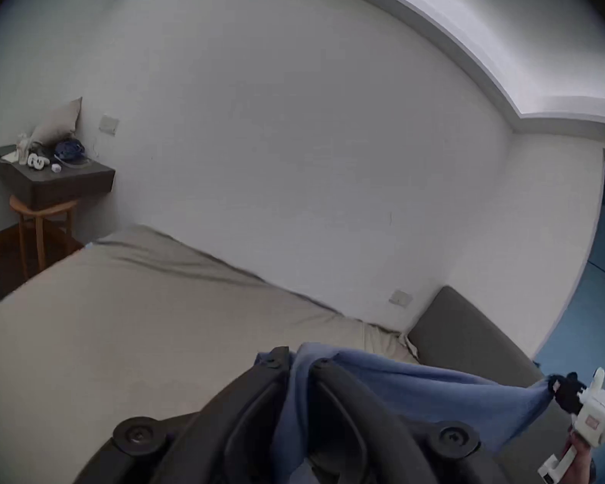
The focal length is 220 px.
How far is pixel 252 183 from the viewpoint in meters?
1.083

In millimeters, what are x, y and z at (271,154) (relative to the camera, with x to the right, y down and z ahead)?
(-156, -447, 1045)

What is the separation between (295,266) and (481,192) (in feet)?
4.457

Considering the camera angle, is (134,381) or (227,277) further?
(227,277)

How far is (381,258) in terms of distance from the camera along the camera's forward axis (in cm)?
124.0

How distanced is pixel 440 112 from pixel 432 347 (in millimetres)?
1478

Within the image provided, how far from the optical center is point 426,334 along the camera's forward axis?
1259mm

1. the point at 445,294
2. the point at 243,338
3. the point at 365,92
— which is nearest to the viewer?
the point at 243,338

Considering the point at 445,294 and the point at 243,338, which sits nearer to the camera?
the point at 243,338

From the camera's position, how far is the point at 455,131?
1.030m

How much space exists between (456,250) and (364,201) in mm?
774

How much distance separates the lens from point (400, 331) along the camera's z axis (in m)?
1.416

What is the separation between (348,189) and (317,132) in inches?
13.54

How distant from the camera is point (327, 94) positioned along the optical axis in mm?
964

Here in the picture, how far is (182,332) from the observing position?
0.626 m

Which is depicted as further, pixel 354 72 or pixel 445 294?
pixel 445 294

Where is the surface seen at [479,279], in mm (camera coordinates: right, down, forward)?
(1146, 223, 1089)

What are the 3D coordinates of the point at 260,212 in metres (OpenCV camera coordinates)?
(-0.219, -0.157, 1.127)

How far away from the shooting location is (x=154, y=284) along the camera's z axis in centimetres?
74.7

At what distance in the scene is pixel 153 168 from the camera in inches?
39.74

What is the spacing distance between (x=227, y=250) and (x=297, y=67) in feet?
3.533

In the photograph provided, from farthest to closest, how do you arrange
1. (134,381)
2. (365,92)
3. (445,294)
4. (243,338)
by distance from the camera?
(445,294), (365,92), (243,338), (134,381)

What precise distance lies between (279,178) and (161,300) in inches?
30.99
